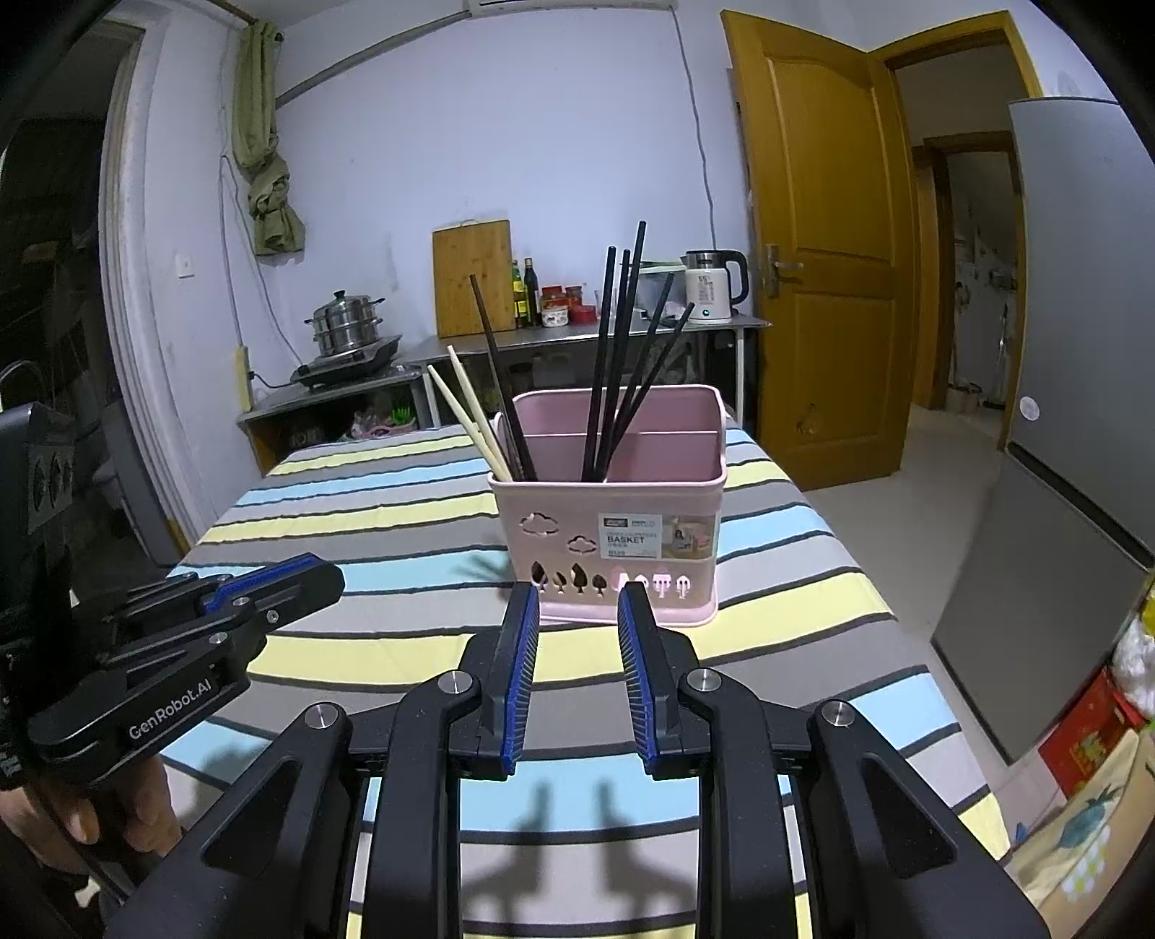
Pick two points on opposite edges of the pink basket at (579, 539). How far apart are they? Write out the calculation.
True span ≈ 13.6 cm
Opposite edges: (497, 505), (720, 505)
Span in pixels = 720 - 497 = 223 px
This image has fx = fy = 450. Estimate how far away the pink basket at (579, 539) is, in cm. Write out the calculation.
Distance = focal length * true span / span in pixels = 450 * 13.6 / 223 = 27.4 cm
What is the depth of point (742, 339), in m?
1.295
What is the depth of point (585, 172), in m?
1.408
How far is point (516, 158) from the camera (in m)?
1.366
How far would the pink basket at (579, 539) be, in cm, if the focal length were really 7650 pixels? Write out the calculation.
Distance = focal length * true span / span in pixels = 7650 * 13.6 / 223 = 466.5 cm
